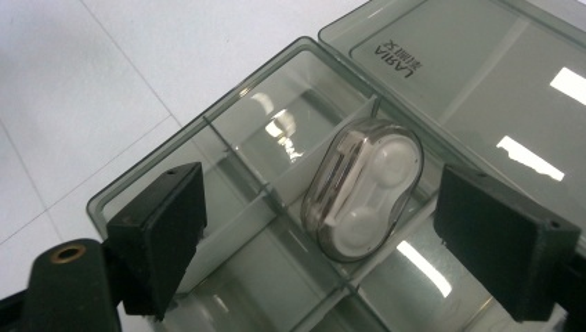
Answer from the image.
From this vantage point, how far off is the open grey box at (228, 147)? 17.6 centimeters
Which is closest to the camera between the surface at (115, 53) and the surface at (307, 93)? the surface at (307, 93)
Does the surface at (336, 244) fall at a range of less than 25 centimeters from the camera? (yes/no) yes
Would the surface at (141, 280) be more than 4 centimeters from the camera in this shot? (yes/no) yes
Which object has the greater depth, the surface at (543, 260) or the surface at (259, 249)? the surface at (259, 249)
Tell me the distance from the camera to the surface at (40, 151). 19.2 centimeters
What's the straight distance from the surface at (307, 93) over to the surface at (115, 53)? 14.4 centimeters
